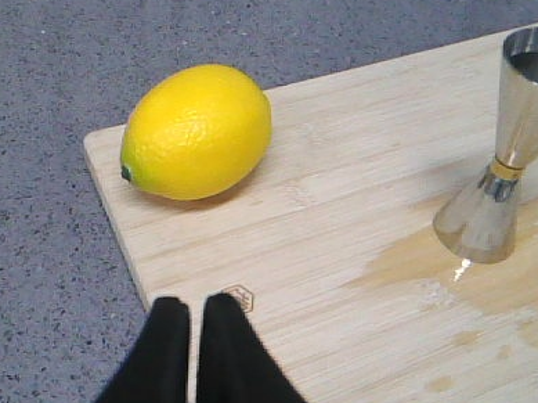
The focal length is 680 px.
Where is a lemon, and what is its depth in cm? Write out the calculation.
Pixel: (197, 130)
Endpoints: (125, 132), (271, 132)
Apparent span = 271 - 125 = 146 px
Actual span ~ 7.6 cm
Distance from the camera = focal length * actual span / apparent span = 680 * 7.6 / 146 = 35.4 cm
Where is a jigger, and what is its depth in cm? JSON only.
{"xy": [529, 143], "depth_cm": 30.0}
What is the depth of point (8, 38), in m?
0.50
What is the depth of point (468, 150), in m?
0.41
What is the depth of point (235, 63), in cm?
49.1
